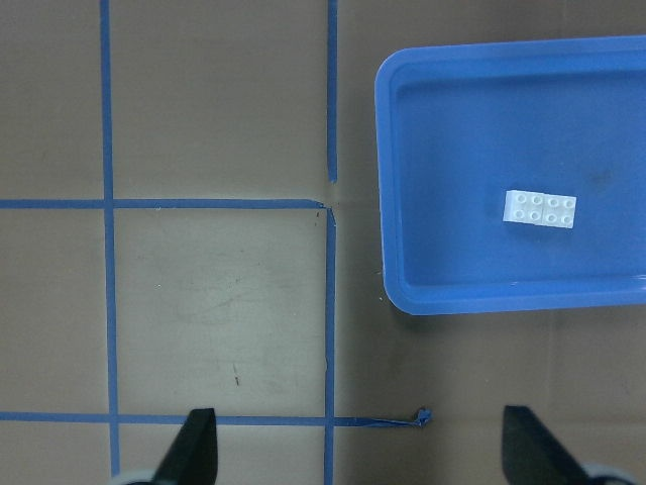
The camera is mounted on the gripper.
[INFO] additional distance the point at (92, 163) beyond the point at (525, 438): 37.9 cm.
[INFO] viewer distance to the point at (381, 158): 46.5 cm.
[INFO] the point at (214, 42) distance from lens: 49.5 cm.
